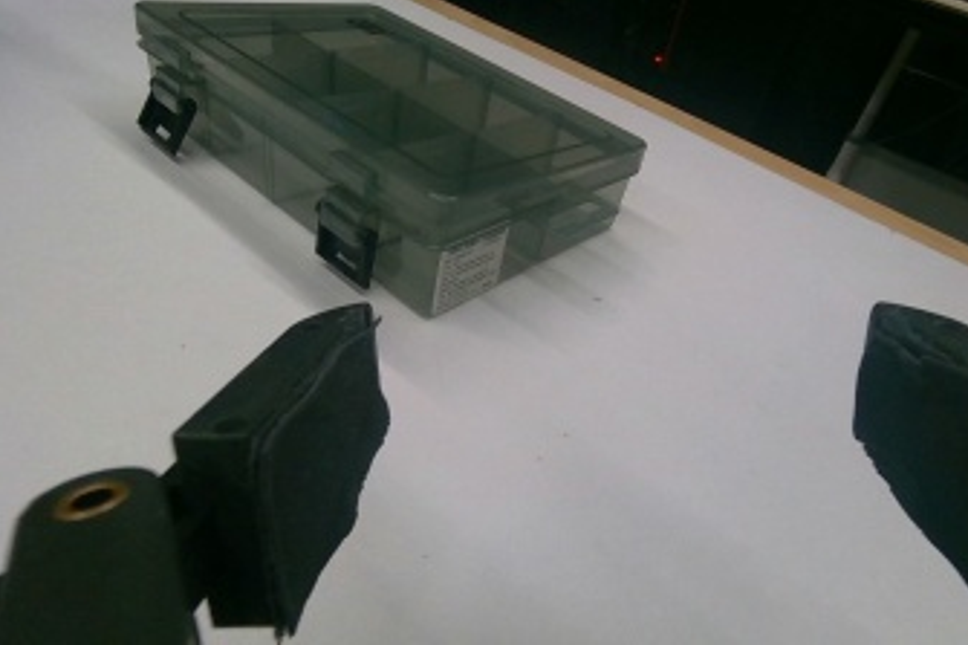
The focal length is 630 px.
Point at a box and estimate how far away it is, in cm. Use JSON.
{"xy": [429, 201], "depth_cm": 19.9}
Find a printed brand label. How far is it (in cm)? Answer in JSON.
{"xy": [472, 261], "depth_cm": 22.7}
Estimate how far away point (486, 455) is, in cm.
18.9
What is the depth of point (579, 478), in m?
0.190
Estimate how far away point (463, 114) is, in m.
0.327
